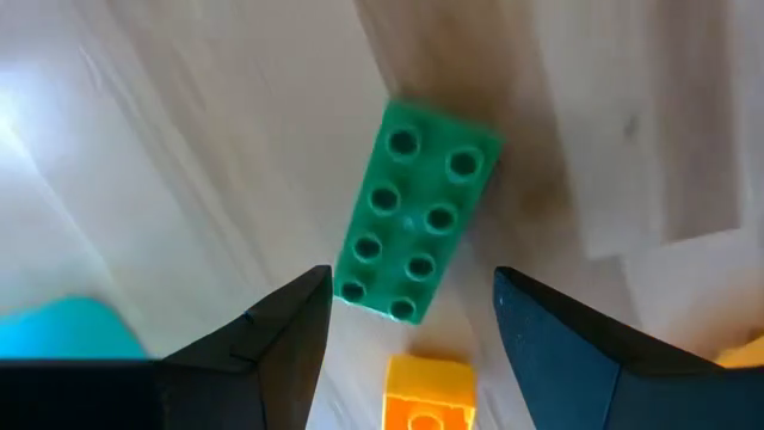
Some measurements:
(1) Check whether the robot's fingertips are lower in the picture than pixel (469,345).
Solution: No.
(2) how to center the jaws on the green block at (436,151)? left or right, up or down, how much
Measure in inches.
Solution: Roughly 0.1 in right and 1.5 in up.
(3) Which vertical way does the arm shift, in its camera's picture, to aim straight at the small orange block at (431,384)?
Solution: It has to go down to point at the small orange block at (431,384).
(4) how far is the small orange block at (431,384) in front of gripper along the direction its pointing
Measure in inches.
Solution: 0.5 in ahead.
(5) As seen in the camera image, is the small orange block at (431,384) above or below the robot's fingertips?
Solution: In the camera image, the small orange block at (431,384) is below the robot's fingertips.
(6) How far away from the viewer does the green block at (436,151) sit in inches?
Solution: Roughly 3.9 in from the viewpoint.
